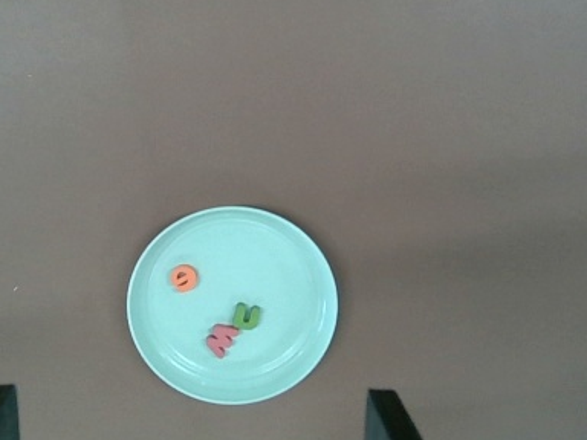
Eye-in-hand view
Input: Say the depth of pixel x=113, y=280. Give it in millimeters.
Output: about 569 millimeters
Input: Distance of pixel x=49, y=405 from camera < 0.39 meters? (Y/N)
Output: N
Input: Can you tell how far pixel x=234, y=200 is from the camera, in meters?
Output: about 0.560 meters
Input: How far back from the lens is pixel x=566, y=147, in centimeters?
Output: about 57.6 centimeters
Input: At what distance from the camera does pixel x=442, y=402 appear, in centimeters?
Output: about 62.8 centimeters
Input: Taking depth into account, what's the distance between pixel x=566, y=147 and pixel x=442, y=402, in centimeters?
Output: about 27.9 centimeters
